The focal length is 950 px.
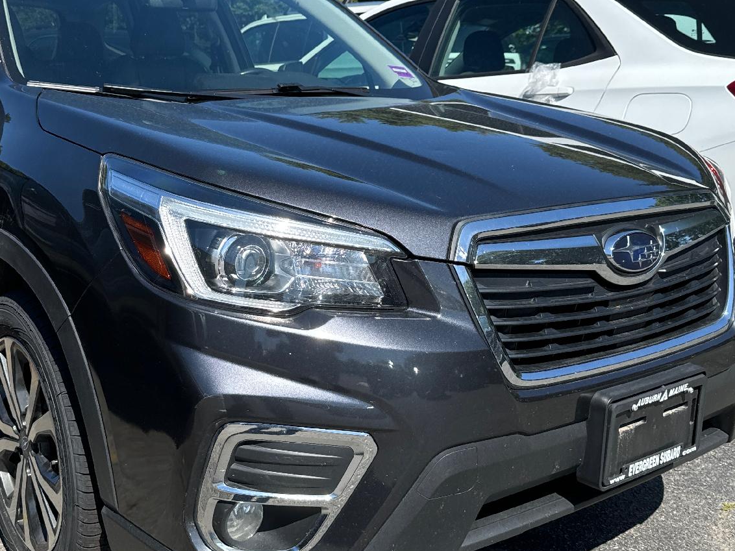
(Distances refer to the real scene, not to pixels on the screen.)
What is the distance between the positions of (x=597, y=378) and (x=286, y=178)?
83 centimetres

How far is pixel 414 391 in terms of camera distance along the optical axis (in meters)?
1.91

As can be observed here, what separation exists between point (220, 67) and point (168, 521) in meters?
1.69

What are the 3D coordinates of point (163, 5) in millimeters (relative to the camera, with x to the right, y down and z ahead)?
(-718, -956, 3274)

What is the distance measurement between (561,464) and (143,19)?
6.61 feet

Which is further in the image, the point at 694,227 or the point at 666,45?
the point at 666,45

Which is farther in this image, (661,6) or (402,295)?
(661,6)

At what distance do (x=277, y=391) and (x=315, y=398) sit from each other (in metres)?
0.08

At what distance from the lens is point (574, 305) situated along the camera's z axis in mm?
2173

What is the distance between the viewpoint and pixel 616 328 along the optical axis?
226cm

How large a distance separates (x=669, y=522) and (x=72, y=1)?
8.35ft

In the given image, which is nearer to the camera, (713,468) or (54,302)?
(54,302)

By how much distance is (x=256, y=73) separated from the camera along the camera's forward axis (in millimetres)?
3149

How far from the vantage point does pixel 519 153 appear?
2447 mm

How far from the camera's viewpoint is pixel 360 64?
3.51m

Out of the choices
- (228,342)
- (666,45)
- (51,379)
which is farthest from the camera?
(666,45)

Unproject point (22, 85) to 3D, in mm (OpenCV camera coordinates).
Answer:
(-973, -535, 2582)

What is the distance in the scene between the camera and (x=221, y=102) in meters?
2.68

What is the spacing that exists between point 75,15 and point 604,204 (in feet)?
5.84

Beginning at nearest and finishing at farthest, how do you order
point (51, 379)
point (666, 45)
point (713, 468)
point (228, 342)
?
point (228, 342), point (51, 379), point (713, 468), point (666, 45)

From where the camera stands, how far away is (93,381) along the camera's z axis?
6.66 feet

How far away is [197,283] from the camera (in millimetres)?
1882

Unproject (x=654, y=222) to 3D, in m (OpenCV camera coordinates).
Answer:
(0.69, -0.13, 2.38)
